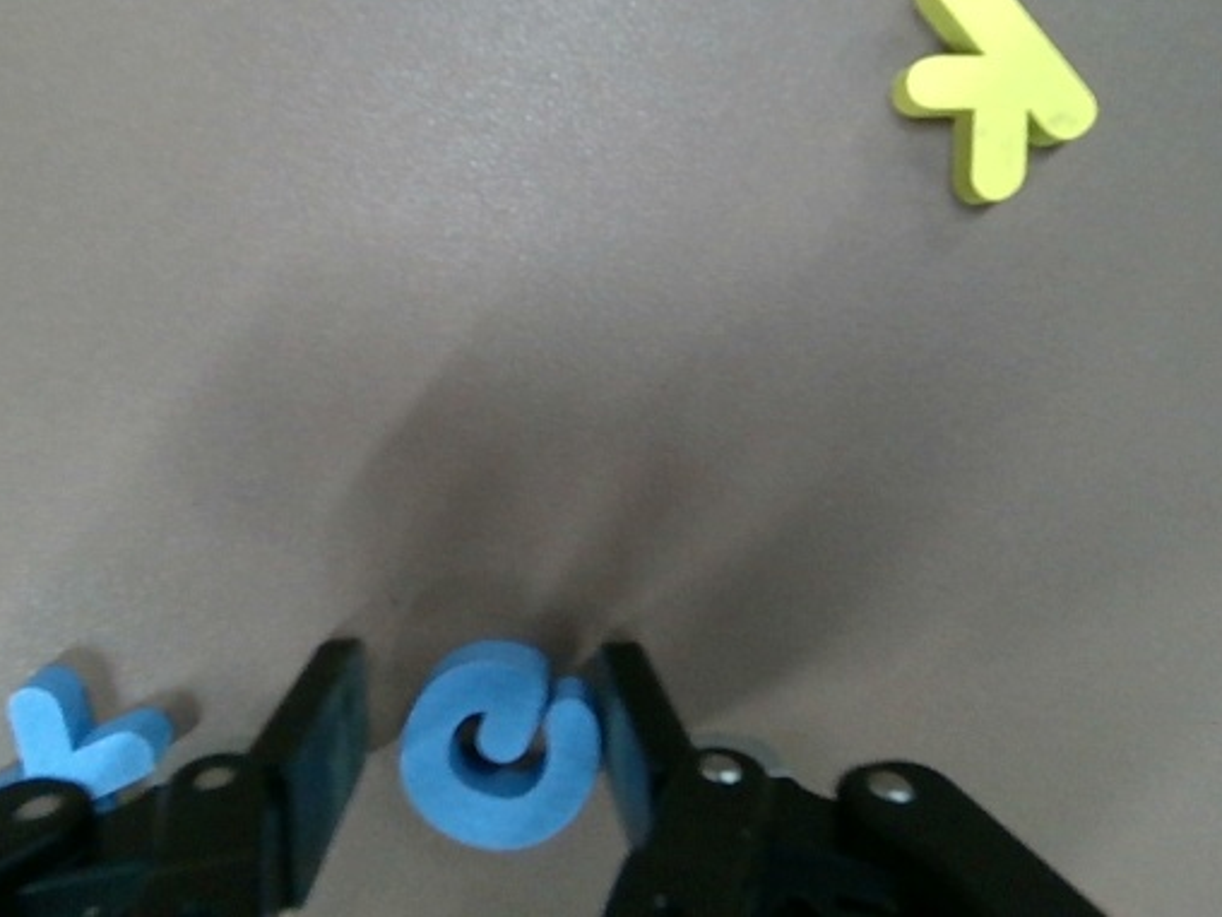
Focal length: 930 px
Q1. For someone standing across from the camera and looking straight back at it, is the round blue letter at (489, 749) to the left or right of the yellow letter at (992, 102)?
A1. Right

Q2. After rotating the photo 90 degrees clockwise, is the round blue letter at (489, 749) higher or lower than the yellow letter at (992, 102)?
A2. Higher

